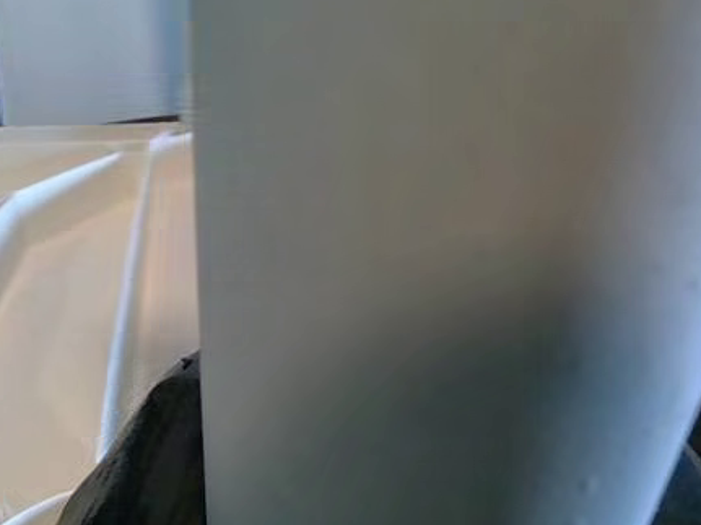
1. Of the two, the spot at pixel column 36, row 47 and the spot at pixel column 155, row 464, which one is farther back?
1. the spot at pixel column 155, row 464
2. the spot at pixel column 36, row 47
2
2. the depth at the spot at pixel column 465, row 199?
1. 0.02 meters
2. 0.05 meters
2
3. What is the distance between the camera and the spot at pixel column 121, row 483?
1. 0.06 meters
2. 0.04 meters
1
4. What is the distance between the camera and the spot at pixel column 199, row 454?
1. 0.06 meters
2. 0.04 meters
1
5. How far off is the spot at pixel column 428, row 49 from whoever took this picture?
1. 0.05 meters
2. 0.09 meters
1
6. Compute the depth of the spot at pixel column 350, row 62 in camera coordinates.
1. 0.05 meters
2. 0.07 meters
1
7. Let me check the distance from the spot at pixel column 428, row 49 to the spot at pixel column 155, row 464.
1. 0.07 meters
2. 0.13 meters
3. 0.21 meters
4. 0.04 meters
4
